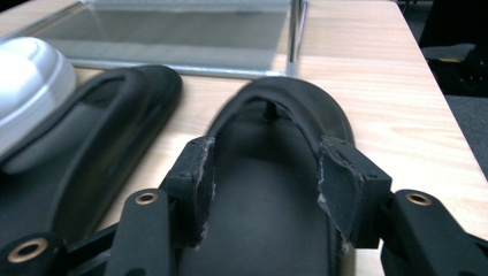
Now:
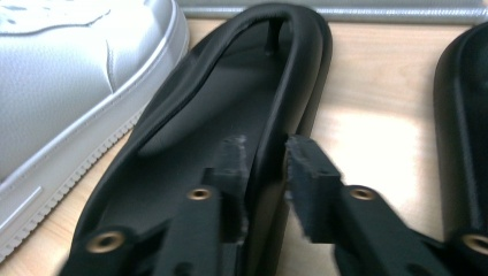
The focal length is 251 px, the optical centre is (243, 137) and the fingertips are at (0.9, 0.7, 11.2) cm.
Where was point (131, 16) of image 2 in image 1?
[14, 68]
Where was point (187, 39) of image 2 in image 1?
[71, 85]
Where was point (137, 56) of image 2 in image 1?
[17, 99]
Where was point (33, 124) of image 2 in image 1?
out of view
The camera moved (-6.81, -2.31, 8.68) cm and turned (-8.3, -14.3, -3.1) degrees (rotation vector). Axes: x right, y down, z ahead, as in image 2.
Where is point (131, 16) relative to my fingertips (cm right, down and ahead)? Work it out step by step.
Same point in image 1: (14, 68)
Lens distortion: small, but the point shifts too little to triangulate reliably
Depth: about 19.2 cm
Right of the camera = (x - centre x) * depth / focal length = (131 - 243) * 19.2 / 251 = -8.6 cm
Down from the camera = (y - centre y) * depth / focal length = (16 - 137) * 19.2 / 251 = -9.3 cm
From the fingertips = (right, down, depth) - fingertips = (-8.6, -9.3, 19.2) - (0.9, 0.7, 11.2) = (-9.5, -10.0, 8.0) cm
Between the fingers? no
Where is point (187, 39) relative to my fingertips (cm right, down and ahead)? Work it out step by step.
Same point in image 1: (71, 85)
Lens distortion: small
Without the rotation = (71, 85) rotated by (8.3, 14.3, 3.1) degrees = (150, 48)
Disparity in x = 150 - 187 = -37 px
Pixels from centre = 150 - 243 = -93 px
Depth = (focal length * move right - pixels from centre * move ahead) / disparity = (251 * (-6.81) - (-93) * 8.68) / (-37) = (-1709.31 - (-807.24)) / (-37) = -902.07 / (-37) = 24.4 cm
Right of the camera = (x - centre x) * depth / focal length = (187 - 243) * 24.4 / 251 = -5.4 cm
Down from the camera = (y - centre y) * depth / focal length = (39 - 137) * 24.4 / 251 = -9.5 cm
From the fingertips = (right, down, depth) - fingertips = (-5.4, -9.5, 24.4) - (0.9, 0.7, 11.2) = (-6.3, -10.2, 13.2) cm
Between the fingers? no
